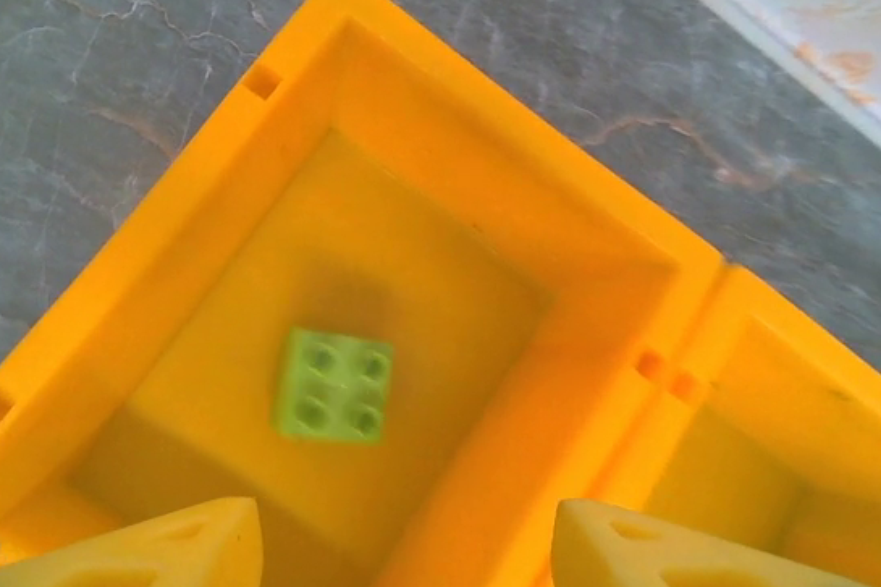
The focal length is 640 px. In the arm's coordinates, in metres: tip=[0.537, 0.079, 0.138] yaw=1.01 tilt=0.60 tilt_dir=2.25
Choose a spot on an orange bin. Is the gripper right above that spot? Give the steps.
Orange bin: at (367, 193)
Where the gripper would land: (340, 447)
Gap right in the picture ≈ 0.013 m
Gap up in the picture ≈ 0.083 m
Picture right, in the arm's axes = (cos(yaw), sin(yaw)) = (cos(1.01), sin(1.01)) = (0.532, 0.847)
Picture up, in the arm's axes = (-sin(yaw), cos(yaw)) = (-0.847, 0.532)
Move = gap right * picture right + gap up * picture up = 0.013 * (0.532, 0.847) + 0.083 * (-0.847, 0.532) = (-0.063, 0.055) m
Target = tip + move = (0.537, 0.079) + (-0.063, 0.055) = (0.474, 0.134) m
Distance to move = sqrt((-0.063)^2 + 0.055^2) = 0.084 m
Lined up (within 0.02 m)? 0.084 >= 0.02, so no
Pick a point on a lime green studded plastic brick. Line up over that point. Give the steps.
Lime green studded plastic brick: at (335, 380)
Where the gripper would land: (340, 447)
Gap right in the picture ≈ -0.001 m
Gap up in the picture ≈ 0.019 m
Picture right, in the arm's axes = (cos(yaw), sin(yaw)) = (cos(1.01), sin(1.01)) = (0.532, 0.847)
Picture up, in the arm's axes = (-sin(yaw), cos(yaw)) = (-0.847, 0.532)
Move = gap right * picture right + gap up * picture up = -0.001 * (0.532, 0.847) + 0.019 * (-0.847, 0.532) = (-0.017, 0.009) m
Target = tip + move = (0.537, 0.079) + (-0.017, 0.009) = (0.520, 0.088) m
Distance to move = sqrt((-0.017)^2 + 0.009^2) = 0.019 m
Already lined up (within 0.02 m)? 0.019 < 0.02, so yes
